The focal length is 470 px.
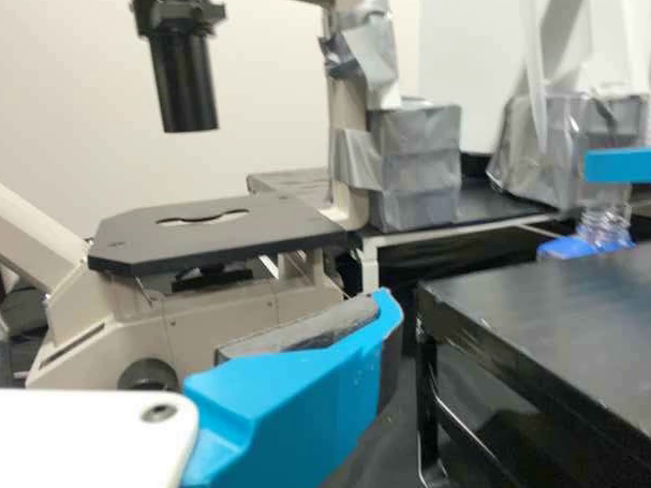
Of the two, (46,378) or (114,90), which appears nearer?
(46,378)

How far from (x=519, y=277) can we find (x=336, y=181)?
0.627ft

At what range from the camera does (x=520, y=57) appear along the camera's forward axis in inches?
22.34

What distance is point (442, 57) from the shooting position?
69.2cm

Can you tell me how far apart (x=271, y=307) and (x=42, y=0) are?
0.889 metres

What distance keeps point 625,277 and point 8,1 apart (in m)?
1.099

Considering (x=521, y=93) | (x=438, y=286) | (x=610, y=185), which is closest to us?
(x=438, y=286)

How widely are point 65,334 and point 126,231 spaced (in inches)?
3.54

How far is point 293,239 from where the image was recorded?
34.4 centimetres

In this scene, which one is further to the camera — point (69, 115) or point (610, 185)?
point (69, 115)

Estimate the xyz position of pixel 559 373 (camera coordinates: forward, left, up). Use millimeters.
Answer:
(206, -102, -57)

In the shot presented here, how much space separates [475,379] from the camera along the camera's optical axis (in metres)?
0.432

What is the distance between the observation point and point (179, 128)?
36.1 cm

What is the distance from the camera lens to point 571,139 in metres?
0.450

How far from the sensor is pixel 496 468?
26.9 cm

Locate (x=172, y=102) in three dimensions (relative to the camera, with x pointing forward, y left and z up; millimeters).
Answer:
(353, 114, 106)

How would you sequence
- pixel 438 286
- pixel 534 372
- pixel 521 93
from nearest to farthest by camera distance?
1. pixel 534 372
2. pixel 438 286
3. pixel 521 93

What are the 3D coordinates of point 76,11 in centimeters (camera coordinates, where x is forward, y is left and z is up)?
(92.9, 48.6, 45.7)

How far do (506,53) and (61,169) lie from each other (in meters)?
0.873

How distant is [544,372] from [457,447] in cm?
18.1

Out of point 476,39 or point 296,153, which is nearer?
point 476,39

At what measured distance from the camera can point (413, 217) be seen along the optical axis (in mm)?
427

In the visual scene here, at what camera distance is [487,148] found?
639 millimetres
